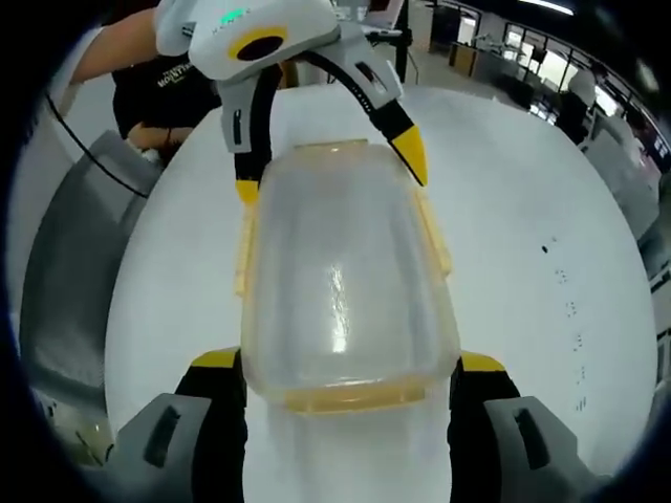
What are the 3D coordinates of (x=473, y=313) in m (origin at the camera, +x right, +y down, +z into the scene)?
(0.112, 0.051, 0.165)

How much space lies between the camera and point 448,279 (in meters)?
0.182

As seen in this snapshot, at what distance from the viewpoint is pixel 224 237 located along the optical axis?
0.212 m

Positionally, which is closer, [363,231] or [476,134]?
[363,231]

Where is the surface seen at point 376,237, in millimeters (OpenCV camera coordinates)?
(16, -9, 110)

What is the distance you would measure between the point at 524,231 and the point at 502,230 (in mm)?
40

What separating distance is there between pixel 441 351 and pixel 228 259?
199 millimetres

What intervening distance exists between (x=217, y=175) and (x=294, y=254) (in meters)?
0.251

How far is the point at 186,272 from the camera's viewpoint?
194 mm

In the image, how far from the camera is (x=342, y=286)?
9.9 centimetres

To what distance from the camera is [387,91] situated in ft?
0.358

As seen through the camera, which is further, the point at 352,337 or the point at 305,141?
the point at 305,141

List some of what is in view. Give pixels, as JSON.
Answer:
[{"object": "dark shirt", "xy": [158, 85]}, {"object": "grey floor", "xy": [63, 272]}]

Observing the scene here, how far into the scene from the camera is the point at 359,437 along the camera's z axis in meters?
0.124

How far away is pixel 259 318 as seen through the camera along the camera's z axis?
9.4 centimetres

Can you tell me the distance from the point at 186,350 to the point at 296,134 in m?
0.321

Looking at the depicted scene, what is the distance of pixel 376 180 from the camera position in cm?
12.8

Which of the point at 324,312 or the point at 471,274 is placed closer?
the point at 324,312
